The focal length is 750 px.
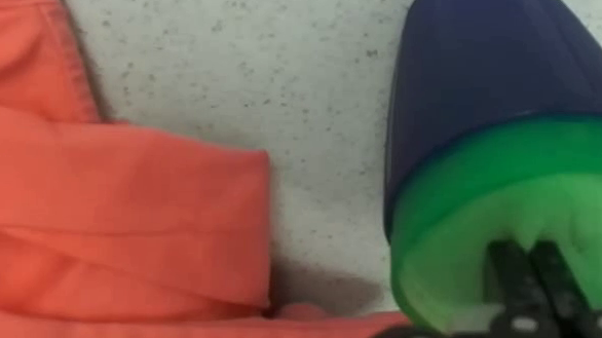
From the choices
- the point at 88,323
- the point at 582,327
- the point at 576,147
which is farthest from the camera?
the point at 88,323

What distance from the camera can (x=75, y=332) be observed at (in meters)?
0.222

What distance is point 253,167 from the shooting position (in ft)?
0.843

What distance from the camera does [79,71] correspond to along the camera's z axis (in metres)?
0.240

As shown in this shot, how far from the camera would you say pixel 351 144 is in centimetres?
27.9

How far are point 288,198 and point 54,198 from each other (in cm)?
9.5

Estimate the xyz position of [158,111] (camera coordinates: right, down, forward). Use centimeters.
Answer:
(-4.8, -2.0, 26.7)

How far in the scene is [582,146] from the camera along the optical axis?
0.159 m

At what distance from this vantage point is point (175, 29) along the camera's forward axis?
250 mm

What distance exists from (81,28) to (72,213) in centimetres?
6.2

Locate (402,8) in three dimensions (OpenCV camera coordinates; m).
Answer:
(0.034, -0.053, 0.249)

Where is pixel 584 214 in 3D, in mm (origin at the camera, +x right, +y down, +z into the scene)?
(62, 10, 160)

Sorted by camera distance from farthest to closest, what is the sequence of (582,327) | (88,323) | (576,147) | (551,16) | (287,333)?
(287,333) → (88,323) → (551,16) → (576,147) → (582,327)

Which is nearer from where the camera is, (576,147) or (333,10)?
(576,147)

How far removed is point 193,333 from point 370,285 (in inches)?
4.21

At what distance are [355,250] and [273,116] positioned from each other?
72 millimetres

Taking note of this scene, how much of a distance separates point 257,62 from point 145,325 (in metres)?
0.093

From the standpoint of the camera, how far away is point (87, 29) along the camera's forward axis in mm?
249

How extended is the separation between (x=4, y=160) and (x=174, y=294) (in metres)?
0.063

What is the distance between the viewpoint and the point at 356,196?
293 millimetres

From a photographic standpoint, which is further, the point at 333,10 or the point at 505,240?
the point at 333,10

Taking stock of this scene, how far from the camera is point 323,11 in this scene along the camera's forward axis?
0.249 meters

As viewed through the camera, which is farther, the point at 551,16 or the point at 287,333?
the point at 287,333
